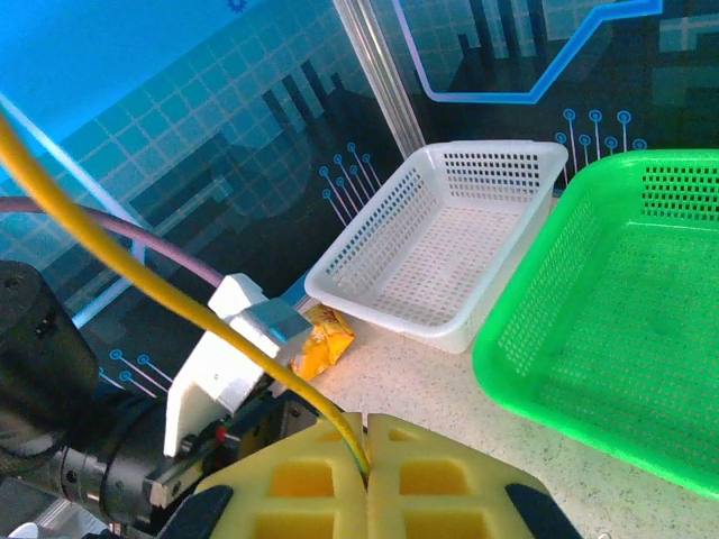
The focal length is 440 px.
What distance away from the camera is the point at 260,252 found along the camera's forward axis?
30.84 inches

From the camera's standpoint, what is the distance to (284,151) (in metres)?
0.753

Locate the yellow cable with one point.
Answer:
(100, 240)

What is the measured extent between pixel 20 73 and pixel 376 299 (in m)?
0.542

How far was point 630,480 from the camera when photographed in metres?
0.393

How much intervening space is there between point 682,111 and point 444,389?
42.3cm

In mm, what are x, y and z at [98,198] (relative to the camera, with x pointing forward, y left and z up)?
(608, 366, 106)

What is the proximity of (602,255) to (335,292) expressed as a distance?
1.195 feet

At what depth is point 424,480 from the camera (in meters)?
0.073

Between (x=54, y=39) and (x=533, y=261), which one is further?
(x=54, y=39)

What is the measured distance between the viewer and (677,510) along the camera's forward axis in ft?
1.200

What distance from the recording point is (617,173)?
54.4 centimetres

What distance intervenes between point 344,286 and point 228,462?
0.482 metres

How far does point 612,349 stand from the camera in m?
0.478

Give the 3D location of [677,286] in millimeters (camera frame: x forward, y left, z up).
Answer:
(494, -360, -15)

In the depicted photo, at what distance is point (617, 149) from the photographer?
0.589 metres

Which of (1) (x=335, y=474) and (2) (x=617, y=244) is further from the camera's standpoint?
(2) (x=617, y=244)

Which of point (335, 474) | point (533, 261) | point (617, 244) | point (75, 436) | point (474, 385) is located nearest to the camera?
point (335, 474)
